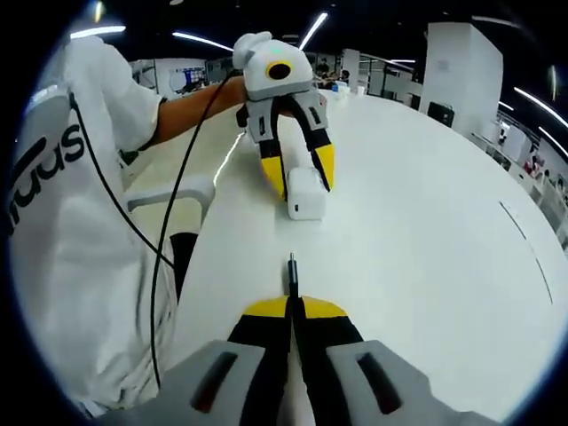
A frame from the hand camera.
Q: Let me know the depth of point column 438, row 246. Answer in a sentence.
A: Seen from the camera, point column 438, row 246 lies at a depth of 6.5 inches.
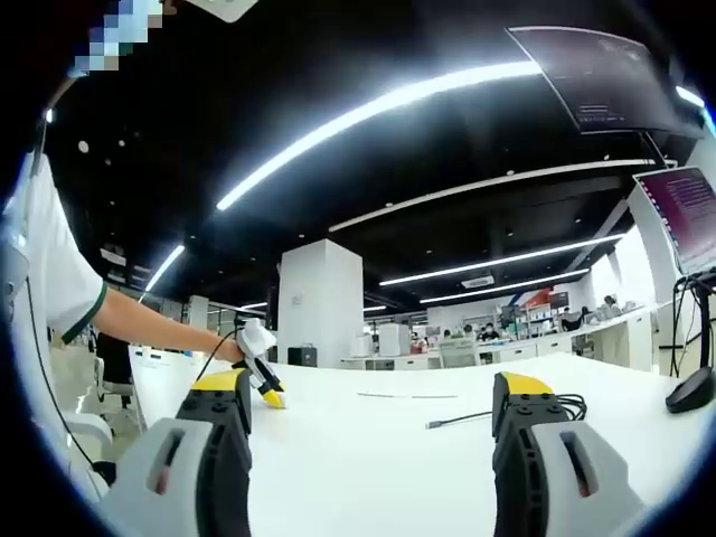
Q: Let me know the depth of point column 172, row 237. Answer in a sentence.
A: Seen from the camera, point column 172, row 237 lies at a depth of 132.8 inches.
